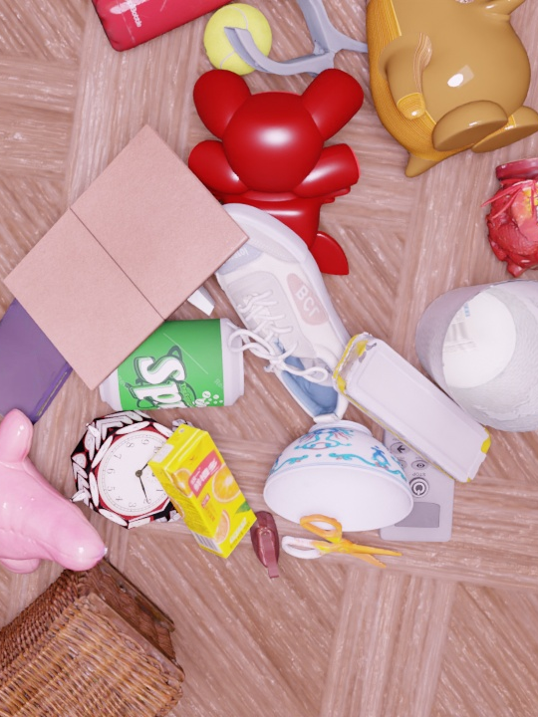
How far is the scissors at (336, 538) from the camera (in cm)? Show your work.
Edge pixels: (281, 539), (401, 553)
True span across the view ≈ 12.6 cm
Apparent span = √((401 − 281)² + (553 − 539)²) = 121 px
Focal length ≈ 910 px
Distance from the camera = focal length × true span ÷ apparent span = 910 × 12.6 ÷ 121 = 94.8 cm
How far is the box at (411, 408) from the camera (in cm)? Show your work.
Edge pixels: (342, 353), (479, 469)
True span across the view ≈ 17.3 cm
Apparent span = √((479 − 342)² + (469 − 353)²) = 180 px
Distance from the camera = focal length × true span ÷ apparent span = 910 × 17.3 ÷ 180 = 87.5 cm
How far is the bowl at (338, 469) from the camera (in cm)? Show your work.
Edge pixels: (262, 494), (412, 494)
True span across the view ≈ 14.9 cm
Apparent span = 412 − 262 = 150 px
Distance from the camera = focal length × true span ÷ apparent span = 910 × 14.9 ÷ 150 = 90.4 cm
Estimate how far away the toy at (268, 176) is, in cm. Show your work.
Edge pixels: (328, 68), (328, 274)
True span across the view ≈ 19.5 cm
Apparent span = 274 − 68 = 206 px
Distance from the camera = focal length × true span ÷ apparent span = 910 × 19.5 ÷ 206 = 86.1 cm
